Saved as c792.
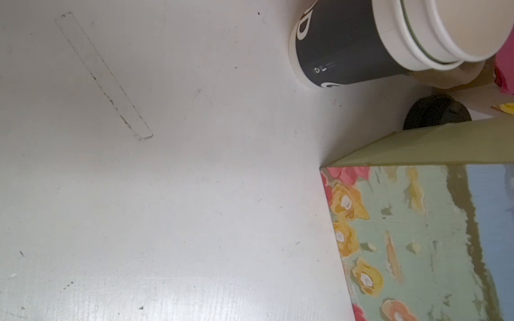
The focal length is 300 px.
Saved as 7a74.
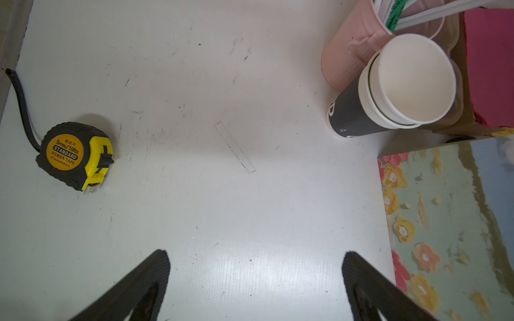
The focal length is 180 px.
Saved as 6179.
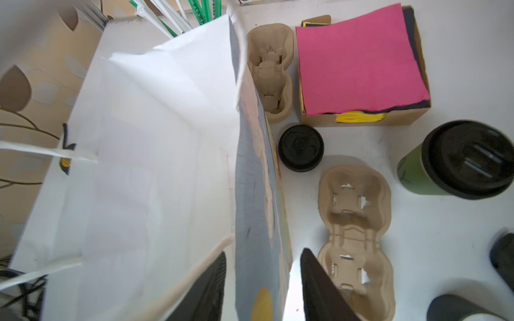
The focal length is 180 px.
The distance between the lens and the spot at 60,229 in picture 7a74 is 23.6 cm.
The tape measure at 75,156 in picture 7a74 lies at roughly 21.6 cm from the camera.
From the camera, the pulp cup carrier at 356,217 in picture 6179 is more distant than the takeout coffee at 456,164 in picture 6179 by 10.8 cm.
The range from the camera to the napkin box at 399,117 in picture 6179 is 31.8 cm.
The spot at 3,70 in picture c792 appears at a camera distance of 17.3 cm.
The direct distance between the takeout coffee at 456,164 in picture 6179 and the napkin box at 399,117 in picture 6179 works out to 13.5 cm.
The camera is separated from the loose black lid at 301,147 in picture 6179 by 34.0 cm.
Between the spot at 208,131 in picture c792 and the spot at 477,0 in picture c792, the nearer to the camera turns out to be the spot at 477,0 in picture c792.
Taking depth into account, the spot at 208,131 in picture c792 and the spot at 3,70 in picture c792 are 13.9 cm apart.
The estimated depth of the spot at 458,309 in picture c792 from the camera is 20.9 cm.
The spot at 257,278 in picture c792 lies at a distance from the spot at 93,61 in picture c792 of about 20.7 cm.
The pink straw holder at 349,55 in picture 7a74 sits 24.2 cm from the camera.
